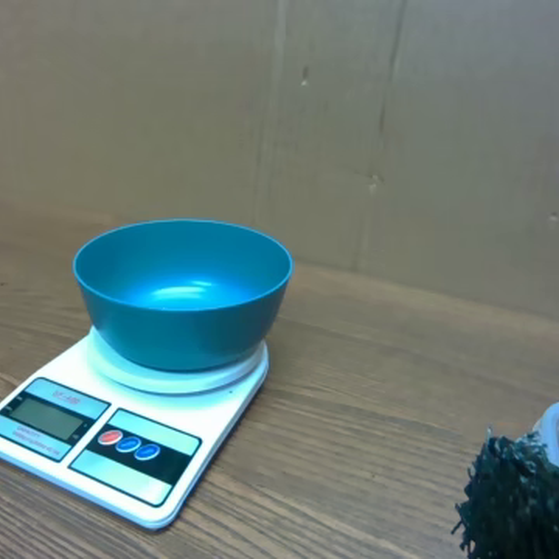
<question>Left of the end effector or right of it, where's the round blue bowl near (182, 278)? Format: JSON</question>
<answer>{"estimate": "left"}</answer>
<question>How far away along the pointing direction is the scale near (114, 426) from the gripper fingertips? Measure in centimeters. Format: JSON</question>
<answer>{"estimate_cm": 19.3}</answer>
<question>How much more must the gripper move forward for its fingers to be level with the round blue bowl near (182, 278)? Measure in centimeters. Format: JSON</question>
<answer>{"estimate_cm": 35.4}</answer>
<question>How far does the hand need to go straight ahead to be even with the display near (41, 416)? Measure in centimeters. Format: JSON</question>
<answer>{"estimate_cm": 20.1}</answer>
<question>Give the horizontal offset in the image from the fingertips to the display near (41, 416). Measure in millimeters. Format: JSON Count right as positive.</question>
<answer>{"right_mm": -132}</answer>
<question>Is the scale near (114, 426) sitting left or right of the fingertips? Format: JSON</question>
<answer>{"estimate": "left"}</answer>
